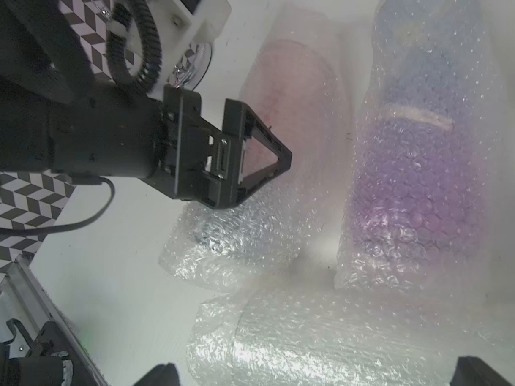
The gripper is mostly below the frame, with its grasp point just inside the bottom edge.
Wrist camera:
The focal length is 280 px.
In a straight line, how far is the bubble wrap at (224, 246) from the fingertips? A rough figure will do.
19 centimeters
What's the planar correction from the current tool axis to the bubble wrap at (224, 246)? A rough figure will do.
left: 6 centimeters and down: 6 centimeters
